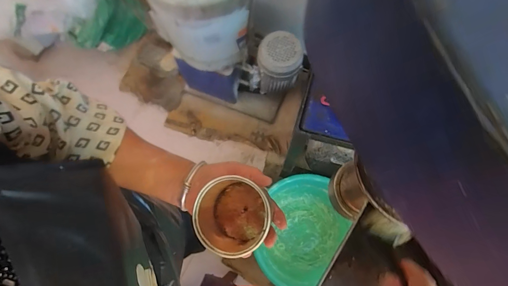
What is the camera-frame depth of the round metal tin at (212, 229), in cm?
34.4
